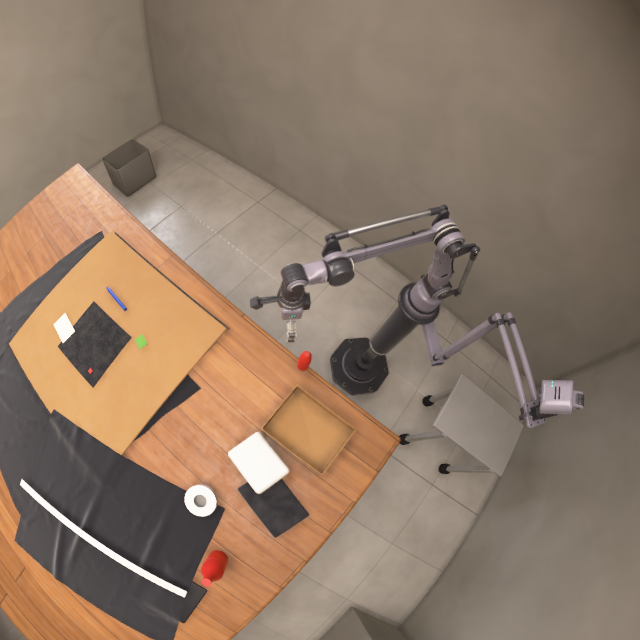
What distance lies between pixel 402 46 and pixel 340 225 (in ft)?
4.667

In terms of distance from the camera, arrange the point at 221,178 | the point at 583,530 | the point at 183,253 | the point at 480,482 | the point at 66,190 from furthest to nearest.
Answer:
the point at 221,178
the point at 183,253
the point at 480,482
the point at 66,190
the point at 583,530

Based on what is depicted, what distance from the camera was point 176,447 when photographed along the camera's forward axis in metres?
0.955

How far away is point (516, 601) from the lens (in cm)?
81.8

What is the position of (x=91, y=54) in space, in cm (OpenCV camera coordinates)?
(-195.1, -226.7, 145.0)

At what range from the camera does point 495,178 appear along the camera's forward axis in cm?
127.5

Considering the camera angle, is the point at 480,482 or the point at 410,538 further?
the point at 480,482

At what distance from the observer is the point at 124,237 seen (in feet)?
4.122

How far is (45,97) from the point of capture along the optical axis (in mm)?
1391

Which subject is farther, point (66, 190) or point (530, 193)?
point (66, 190)

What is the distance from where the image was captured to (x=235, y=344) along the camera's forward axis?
114.1 cm

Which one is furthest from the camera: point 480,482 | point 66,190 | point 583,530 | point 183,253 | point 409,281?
point 409,281

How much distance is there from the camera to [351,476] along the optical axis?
1.007 meters

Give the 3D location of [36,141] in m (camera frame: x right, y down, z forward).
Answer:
(-2.475, -1.559, 1.599)

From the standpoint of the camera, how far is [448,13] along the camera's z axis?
0.779 metres

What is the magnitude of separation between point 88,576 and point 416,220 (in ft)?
8.092

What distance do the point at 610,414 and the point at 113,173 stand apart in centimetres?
386.1

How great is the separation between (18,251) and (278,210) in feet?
6.182

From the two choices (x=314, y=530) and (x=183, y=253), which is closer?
(x=314, y=530)

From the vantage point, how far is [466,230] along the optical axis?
5.335 ft

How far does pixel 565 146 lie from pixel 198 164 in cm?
276.6

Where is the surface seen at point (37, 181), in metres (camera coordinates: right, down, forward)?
(-2.635, -1.292, 1.863)

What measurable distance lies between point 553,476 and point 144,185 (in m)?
3.698
